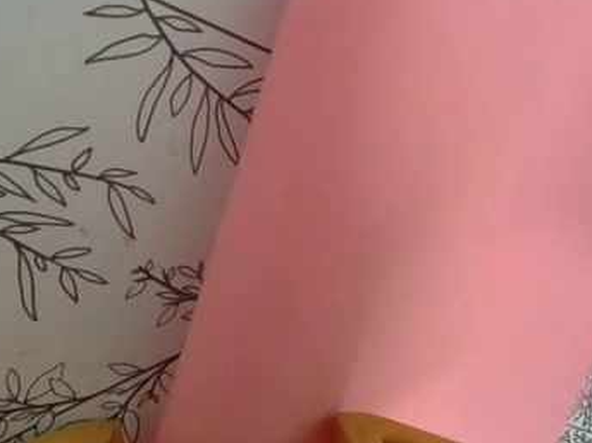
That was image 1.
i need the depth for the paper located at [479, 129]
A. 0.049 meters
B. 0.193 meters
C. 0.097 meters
C.
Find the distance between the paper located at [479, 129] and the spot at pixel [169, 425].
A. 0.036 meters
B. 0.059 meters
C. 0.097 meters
B.
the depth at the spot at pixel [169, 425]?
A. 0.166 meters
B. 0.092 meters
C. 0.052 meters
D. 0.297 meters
B.
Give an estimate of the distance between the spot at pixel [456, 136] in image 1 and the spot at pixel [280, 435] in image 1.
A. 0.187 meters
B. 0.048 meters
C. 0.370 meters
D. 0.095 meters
B.
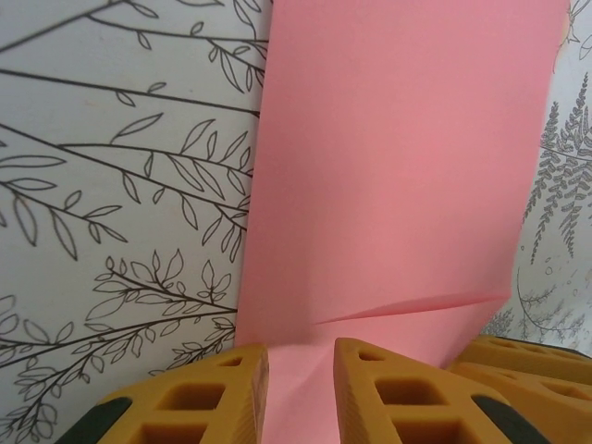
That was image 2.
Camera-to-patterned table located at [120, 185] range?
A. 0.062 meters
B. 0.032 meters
A.
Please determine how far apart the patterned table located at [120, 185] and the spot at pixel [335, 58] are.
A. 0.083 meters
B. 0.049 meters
B.
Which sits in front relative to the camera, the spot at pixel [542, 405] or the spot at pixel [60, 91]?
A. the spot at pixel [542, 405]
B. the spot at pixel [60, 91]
B.
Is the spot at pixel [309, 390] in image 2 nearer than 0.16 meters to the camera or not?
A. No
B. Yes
B.
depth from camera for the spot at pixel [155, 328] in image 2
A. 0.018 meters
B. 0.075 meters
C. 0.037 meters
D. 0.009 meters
B.
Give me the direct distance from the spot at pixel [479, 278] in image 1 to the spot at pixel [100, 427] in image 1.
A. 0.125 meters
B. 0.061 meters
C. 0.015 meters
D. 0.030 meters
B.
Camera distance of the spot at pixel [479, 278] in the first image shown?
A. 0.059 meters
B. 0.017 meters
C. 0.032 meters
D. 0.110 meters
D.
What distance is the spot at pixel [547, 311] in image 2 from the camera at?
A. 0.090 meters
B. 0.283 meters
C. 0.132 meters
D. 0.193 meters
D.
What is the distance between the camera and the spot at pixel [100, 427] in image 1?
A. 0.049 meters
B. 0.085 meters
B.
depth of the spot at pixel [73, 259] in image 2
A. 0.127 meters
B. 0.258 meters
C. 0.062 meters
C.
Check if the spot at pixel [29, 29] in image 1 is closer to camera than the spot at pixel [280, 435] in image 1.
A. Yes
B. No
A.
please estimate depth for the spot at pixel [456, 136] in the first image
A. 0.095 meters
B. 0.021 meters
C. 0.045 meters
A.
